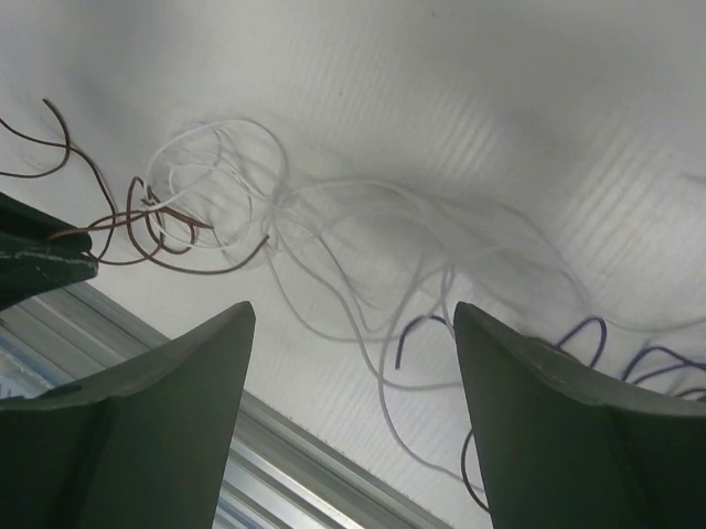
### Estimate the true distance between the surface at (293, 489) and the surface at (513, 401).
22 cm

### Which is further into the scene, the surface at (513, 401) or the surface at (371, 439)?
the surface at (371, 439)

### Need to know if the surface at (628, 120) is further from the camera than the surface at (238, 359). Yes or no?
yes

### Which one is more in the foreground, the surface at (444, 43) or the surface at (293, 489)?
the surface at (444, 43)

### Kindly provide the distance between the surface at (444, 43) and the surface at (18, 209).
20 cm

